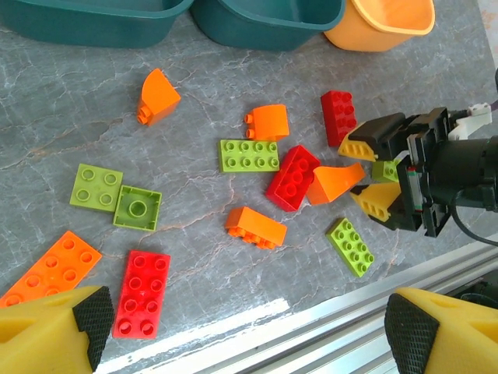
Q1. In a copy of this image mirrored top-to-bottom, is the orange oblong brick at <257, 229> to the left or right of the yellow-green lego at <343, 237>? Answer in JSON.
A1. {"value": "left"}

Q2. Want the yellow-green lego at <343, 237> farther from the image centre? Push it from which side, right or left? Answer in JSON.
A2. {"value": "left"}

